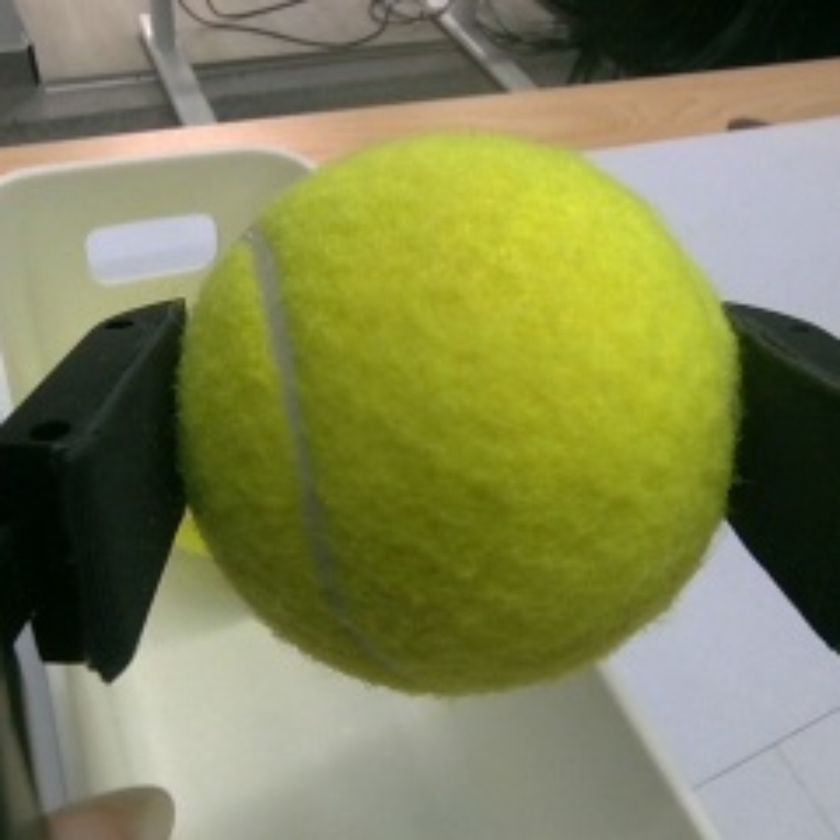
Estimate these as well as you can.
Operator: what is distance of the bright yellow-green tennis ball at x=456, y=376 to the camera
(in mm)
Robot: 61 millimeters, roughly.
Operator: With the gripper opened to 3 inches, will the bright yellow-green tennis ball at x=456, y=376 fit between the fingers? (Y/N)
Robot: Y
